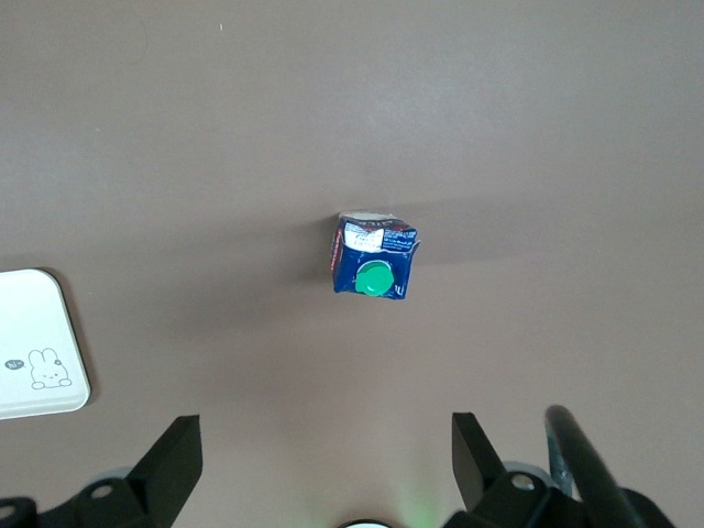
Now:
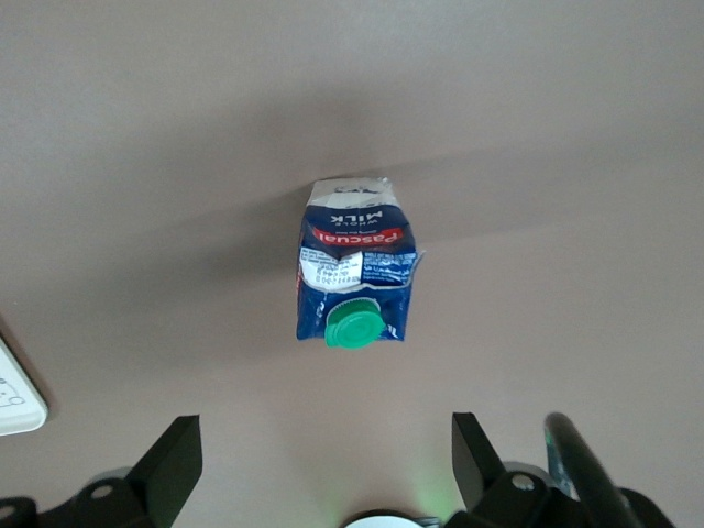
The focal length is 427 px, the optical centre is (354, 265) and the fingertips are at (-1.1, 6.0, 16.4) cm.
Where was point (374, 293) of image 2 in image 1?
[389, 256]
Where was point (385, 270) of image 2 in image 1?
[397, 241]
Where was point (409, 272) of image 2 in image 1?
[411, 244]
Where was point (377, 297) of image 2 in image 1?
[390, 261]
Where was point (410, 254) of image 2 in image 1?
[413, 232]
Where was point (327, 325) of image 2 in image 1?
[358, 275]
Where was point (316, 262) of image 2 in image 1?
[355, 232]
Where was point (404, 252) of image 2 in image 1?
[409, 231]
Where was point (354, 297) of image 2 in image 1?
[375, 259]
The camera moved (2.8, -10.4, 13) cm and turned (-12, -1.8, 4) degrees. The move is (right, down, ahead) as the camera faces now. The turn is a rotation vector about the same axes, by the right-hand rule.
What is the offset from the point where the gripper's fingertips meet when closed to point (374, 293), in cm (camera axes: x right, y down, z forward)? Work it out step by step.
In image 1: (389, 256)
Lens distortion: small
Without the rotation = (389, 256) rotated by (12, 1.8, -4) degrees = (400, 162)
Shift in y = 162 - 293 = -131 px
Pixels from centre = 162 - 265 = -103 px
Depth = (focal length × move down - pixels from centre × move ahead) / shift = (427 × (-10.4) - (-103) × 13) / (-131) = (-4440.8 - (-1339)) / (-131) = -3101.8 / (-131) = 23.7 cm
Right of the camera = (x - centre x) × depth / focal length = (374 - 354) × 23.7 / 427 = 1.1 cm
Down from the camera = (y - centre y) × depth / focal length = (293 - 265) × 23.7 / 427 = 1.6 cm
From the fingertips = (right, down, depth) - fingertips = (1.1, 1.6, 23.7) - (-1.1, 6.0, 16.4) = (2.2, -4.4, 7.3) cm
Between the fingers? no
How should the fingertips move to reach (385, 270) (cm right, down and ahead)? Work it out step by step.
In image 1: (397, 241)
Lens distortion: small
Without the rotation = (397, 241) rotated by (12, 1.8, -4) degrees = (407, 145)
Shift in y = 145 - 270 = -125 px
Pixels from centre = 145 - 265 = -120 px
Depth = (focal length × move down - pixels from centre × move ahead) / shift = (427 × (-10.4) - (-120) × 13) / (-125) = (-4440.8 - (-1560)) / (-125) = -2880.8 / (-125) = 23.0 cm
Right of the camera = (x - centre x) × depth / focal length = (385 - 354) × 23.0 / 427 = 1.7 cm
Down from the camera = (y - centre y) × depth / focal length = (270 - 265) × 23.0 / 427 = 0.3 cm
From the fingertips = (right, down, depth) - fingertips = (1.7, 0.3, 23.0) - (-1.1, 6.0, 16.4) = (2.8, -5.7, 6.6) cm
Between the fingers? no
